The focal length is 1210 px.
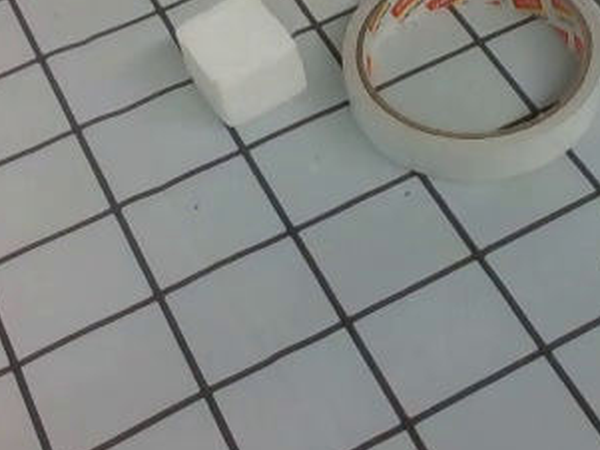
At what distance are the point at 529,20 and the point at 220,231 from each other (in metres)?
0.142

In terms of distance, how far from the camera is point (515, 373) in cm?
36.7

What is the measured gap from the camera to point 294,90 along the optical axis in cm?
43.7

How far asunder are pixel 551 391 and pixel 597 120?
0.107 m

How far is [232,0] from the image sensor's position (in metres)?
0.436

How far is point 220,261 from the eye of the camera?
15.93 inches

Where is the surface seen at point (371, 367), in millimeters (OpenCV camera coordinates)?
(22, 44, 375)

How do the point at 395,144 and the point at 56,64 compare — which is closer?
the point at 395,144

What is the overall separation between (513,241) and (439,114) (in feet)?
0.193

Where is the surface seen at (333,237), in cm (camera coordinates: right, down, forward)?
(1.1, 0.4, 40.4)

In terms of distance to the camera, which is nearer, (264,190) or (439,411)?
(439,411)

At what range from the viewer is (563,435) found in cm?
35.4

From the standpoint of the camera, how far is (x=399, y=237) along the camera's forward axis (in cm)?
40.1

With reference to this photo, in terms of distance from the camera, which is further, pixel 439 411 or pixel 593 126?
pixel 593 126

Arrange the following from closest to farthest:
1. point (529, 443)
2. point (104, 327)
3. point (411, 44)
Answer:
1. point (529, 443)
2. point (104, 327)
3. point (411, 44)

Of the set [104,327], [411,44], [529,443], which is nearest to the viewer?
[529,443]

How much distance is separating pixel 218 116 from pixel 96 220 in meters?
0.058

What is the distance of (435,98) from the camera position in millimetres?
430

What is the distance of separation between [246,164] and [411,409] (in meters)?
0.111

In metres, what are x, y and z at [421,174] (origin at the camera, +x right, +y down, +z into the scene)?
(0.041, -0.017, 0.413)

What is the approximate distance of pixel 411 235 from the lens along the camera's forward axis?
40.0 centimetres

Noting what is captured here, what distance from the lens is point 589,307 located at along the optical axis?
376mm

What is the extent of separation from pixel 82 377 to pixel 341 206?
0.100 m
